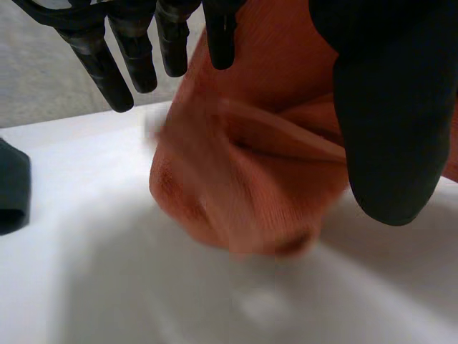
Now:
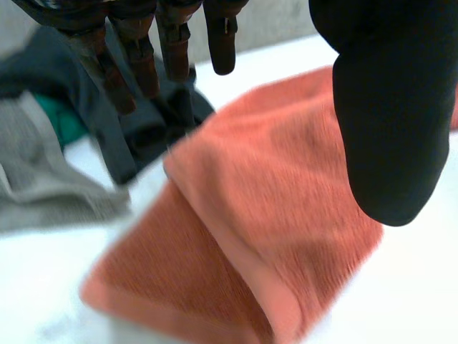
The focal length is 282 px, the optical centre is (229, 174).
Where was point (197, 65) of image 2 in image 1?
[65, 118]
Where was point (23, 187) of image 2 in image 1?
out of view
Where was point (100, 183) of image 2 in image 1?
out of view
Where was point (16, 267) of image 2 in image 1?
out of view
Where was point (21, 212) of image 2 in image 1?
out of view
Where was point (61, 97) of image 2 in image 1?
out of view
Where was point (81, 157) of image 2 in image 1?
out of view
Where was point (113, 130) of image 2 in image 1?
out of view
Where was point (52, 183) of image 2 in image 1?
out of view
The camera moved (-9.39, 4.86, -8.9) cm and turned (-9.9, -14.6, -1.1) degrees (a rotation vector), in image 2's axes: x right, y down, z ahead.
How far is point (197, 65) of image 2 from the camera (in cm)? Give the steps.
Same point in image 1: (65, 118)
Lens distortion: small
With the camera's turn undone = (65, 118) rotated by (9.9, 14.6, 1.1) degrees = (147, 71)
Shift in x = 147 - 197 = -50 px
Pixels from centre = 147 - 229 = -82 px
Depth = (focal length * move right - pixels from centre * move ahead) / shift = (282 * (-9.39) - (-82) * (-8.9)) / (-50) = (-2647.98 - 729.8) / (-50) = -3377.78 / (-50) = 67.6 cm
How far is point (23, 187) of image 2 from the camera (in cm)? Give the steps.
Same point in image 1: out of view, so can't triangulate
Depth by eye ~ 24.4 cm
